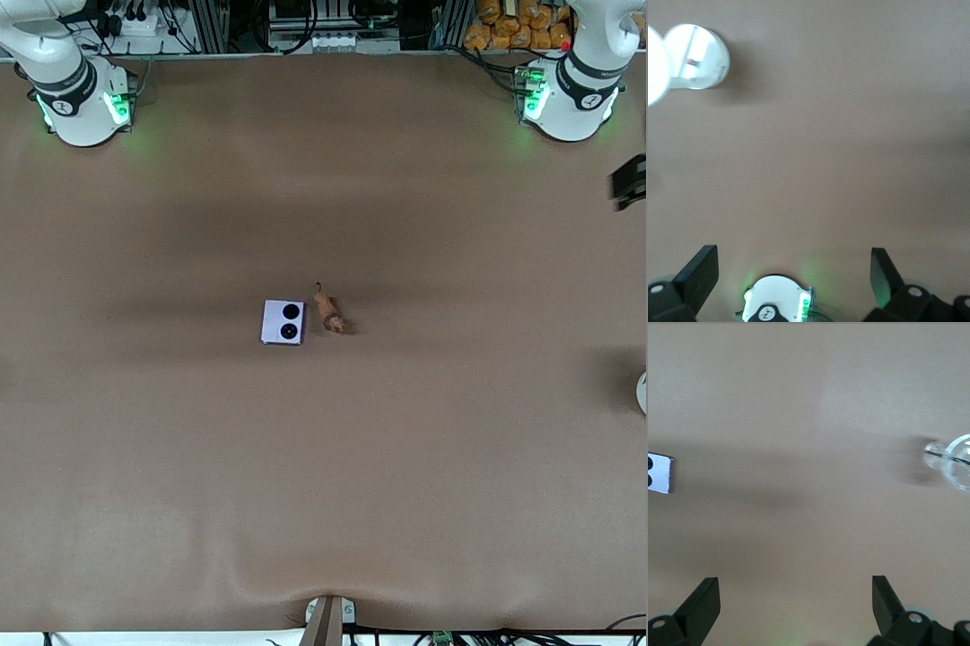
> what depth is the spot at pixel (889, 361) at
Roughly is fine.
20 inches from the camera.
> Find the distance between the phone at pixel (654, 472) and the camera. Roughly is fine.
Maybe 23 inches.
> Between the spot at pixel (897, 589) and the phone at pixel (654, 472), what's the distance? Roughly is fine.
Approximately 25 inches.
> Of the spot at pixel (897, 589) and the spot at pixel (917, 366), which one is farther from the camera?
The spot at pixel (897, 589) is farther.
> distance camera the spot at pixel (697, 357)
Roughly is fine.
Looks like 21 inches.
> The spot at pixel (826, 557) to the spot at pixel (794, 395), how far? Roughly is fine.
It comes to 15 inches.
